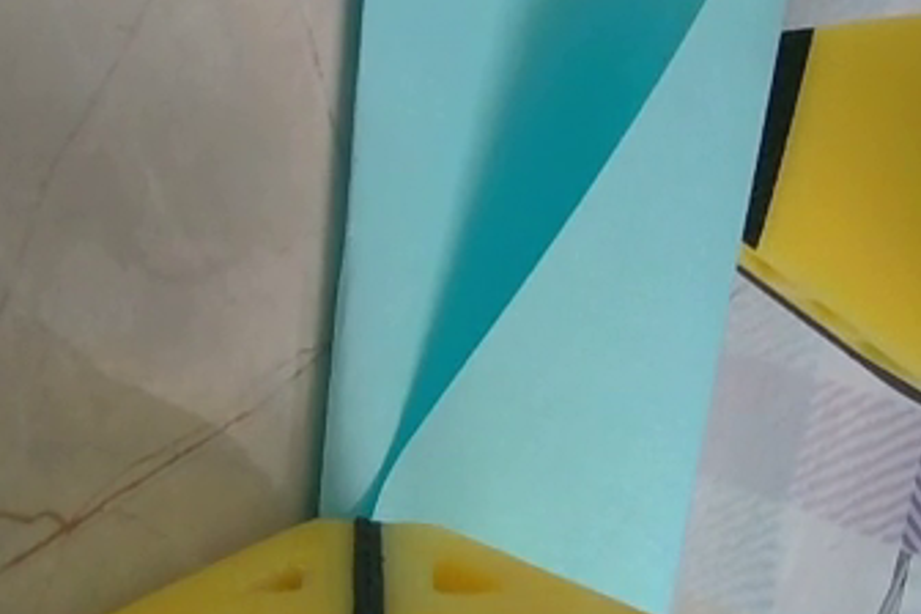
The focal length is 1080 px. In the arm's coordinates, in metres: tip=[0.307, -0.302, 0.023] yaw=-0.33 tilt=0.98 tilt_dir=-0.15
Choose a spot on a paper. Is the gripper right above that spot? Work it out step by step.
Paper: pixel (563, 69)
Where the gripper would land: (316, 559)
Error right in the picture ~ 0.035 m
Error up in the picture ~ 0.039 m
Picture right, in the arm's axes = (cos(yaw), sin(yaw)) = (cos(-0.33), sin(-0.33)) = (0.946, -0.324)
Picture up, in the arm's axes = (-sin(yaw), cos(yaw)) = (0.324, 0.946)
Move = error right * picture right + error up * picture up = 0.035 * (0.946, -0.324) + 0.039 * (0.324, 0.946) = (0.046, 0.026) m
New position = tip + move = (0.307, -0.302) + (0.046, 0.026) = (0.353, -0.276) m
Distance to move = sqrt(0.046**2 + 0.026**2) = 0.053 m
Lined up (within 0.02 m)? 0.053 >= 0.02, so no
